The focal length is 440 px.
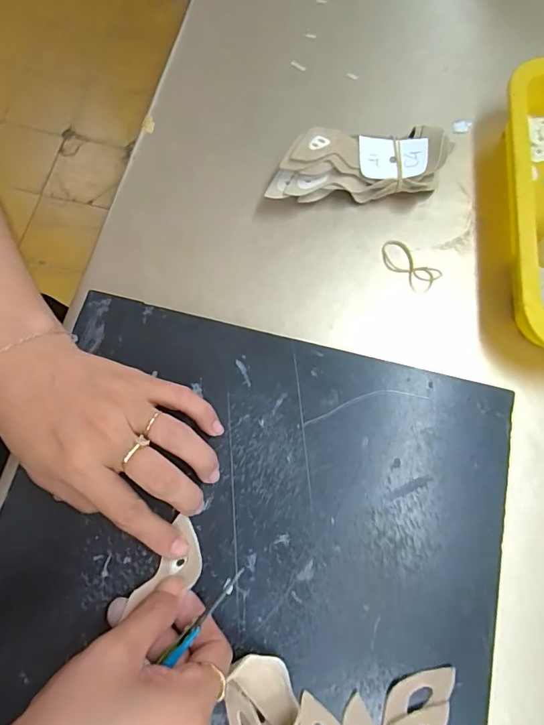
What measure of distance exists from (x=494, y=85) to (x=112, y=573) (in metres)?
0.499

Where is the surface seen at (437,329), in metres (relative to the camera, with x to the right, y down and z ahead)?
(0.126, -0.025, 0.333)

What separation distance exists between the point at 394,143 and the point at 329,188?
0.206 ft

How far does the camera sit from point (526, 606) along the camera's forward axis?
0.910 feet

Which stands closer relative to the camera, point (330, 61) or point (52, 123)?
point (330, 61)

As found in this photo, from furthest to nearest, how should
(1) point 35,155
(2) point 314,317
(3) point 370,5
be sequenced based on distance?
1. (1) point 35,155
2. (3) point 370,5
3. (2) point 314,317

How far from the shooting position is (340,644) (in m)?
0.252

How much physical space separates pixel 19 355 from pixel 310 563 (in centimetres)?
20.8

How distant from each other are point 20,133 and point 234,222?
4.199ft

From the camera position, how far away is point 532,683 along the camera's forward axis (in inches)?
10.51

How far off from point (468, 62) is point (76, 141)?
118.6cm

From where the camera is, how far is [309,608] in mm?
258

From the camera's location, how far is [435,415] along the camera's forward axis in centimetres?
29.1

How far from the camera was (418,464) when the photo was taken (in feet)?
0.928

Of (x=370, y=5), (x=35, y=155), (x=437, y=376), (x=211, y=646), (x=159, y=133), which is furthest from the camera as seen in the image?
(x=35, y=155)

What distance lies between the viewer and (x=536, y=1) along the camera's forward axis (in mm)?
433

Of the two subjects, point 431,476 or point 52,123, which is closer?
point 431,476

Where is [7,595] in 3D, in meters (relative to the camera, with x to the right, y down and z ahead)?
(-0.155, 0.136, 0.257)

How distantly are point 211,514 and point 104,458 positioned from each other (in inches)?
2.98

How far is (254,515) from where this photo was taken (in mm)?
272

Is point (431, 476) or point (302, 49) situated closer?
point (431, 476)

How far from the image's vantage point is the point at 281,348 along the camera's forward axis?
304 millimetres

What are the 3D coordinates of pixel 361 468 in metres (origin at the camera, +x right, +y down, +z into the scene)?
(0.057, 0.068, 0.281)
